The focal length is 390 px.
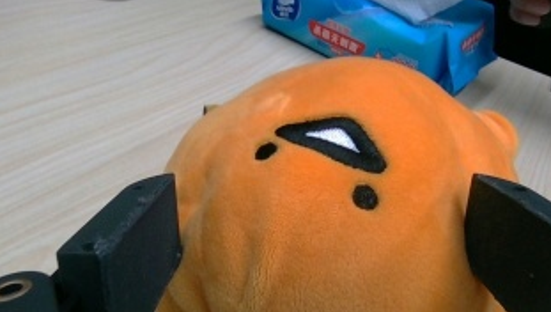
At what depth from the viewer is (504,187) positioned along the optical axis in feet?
0.271

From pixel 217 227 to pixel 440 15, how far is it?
0.997ft

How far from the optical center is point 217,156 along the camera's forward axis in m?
0.099

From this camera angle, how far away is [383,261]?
8.0cm

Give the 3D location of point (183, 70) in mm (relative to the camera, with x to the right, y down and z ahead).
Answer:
(-74, -69, 316)

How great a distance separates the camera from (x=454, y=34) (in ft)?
0.982

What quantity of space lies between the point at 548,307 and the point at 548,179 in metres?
0.248

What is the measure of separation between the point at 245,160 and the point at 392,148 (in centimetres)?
3.5

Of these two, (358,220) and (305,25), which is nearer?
(358,220)

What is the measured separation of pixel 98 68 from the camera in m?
0.302

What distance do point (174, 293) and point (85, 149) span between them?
0.165m

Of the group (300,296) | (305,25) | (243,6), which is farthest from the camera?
(243,6)

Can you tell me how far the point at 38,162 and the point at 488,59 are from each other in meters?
0.372

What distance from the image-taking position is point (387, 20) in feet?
1.030

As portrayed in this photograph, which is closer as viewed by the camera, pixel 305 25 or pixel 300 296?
pixel 300 296

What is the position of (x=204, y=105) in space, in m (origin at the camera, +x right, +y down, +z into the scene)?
(-0.051, -0.036, 0.282)

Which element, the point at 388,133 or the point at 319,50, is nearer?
the point at 388,133

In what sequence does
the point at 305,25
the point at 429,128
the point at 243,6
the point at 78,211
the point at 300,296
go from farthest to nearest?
the point at 243,6 → the point at 305,25 → the point at 78,211 → the point at 429,128 → the point at 300,296

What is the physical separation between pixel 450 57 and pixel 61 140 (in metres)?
0.284

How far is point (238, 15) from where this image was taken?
1.376ft

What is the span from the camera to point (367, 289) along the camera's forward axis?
7.8 centimetres

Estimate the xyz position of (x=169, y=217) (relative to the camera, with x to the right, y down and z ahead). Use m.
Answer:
(-0.024, 0.014, 0.089)

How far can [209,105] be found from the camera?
259mm
